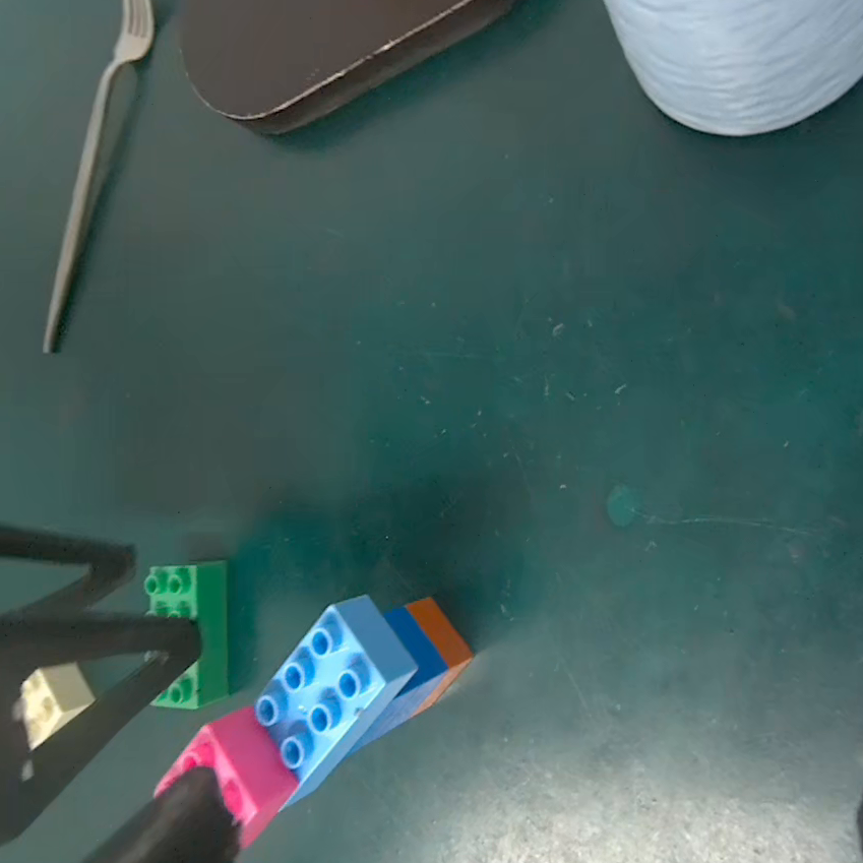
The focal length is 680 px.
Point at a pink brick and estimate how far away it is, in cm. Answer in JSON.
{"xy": [233, 745], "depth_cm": 23.0}
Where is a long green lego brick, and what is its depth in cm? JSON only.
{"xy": [185, 589], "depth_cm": 33.9}
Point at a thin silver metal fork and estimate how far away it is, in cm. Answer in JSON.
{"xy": [138, 16], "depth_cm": 41.5}
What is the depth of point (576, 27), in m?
0.30
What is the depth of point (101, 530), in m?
0.40
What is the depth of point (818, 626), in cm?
24.0
